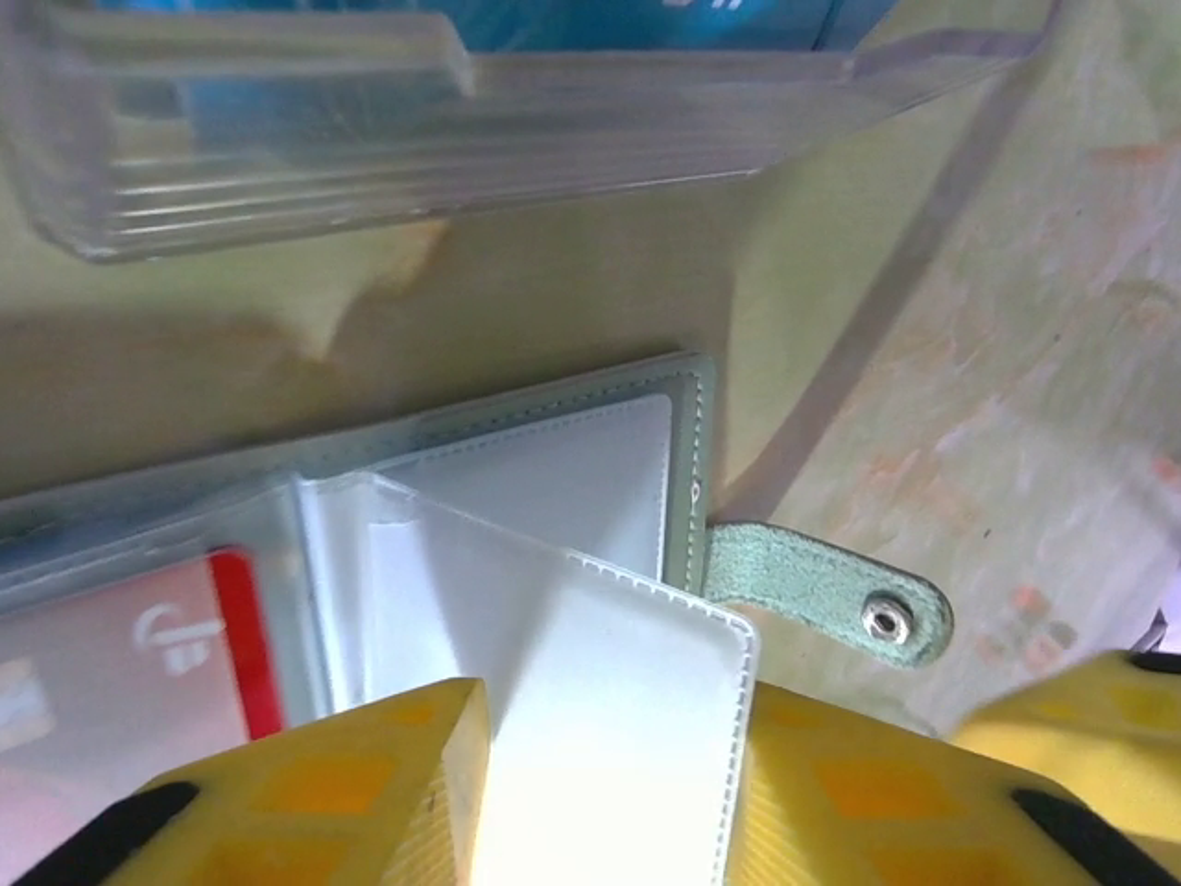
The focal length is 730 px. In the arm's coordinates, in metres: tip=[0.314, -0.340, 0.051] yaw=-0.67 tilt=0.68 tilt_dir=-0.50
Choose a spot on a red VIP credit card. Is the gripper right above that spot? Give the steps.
Red VIP credit card: pixel (133, 678)
Spot straight below the gripper: (598, 669)
Gap right in the picture: about -0.050 m
Gap up in the picture: about 0.005 m
Picture right, in the arm's axes = (cos(yaw), sin(yaw)) = (cos(-0.67), sin(-0.67)) = (0.784, -0.621)
Picture up, in the arm's axes = (-sin(yaw), cos(yaw)) = (0.621, 0.784)
Move = gap right * picture right + gap up * picture up = -0.050 * (0.784, -0.621) + 0.005 * (0.621, 0.784) = (-0.036, 0.035) m
New position = tip + move = (0.314, -0.340) + (-0.036, 0.035) = (0.278, -0.305) m
Length of the move = sqrt((-0.036)^2 + 0.035^2) = 0.050 m
Lined up (within 0.02 m)? 0.050 >= 0.02, so no
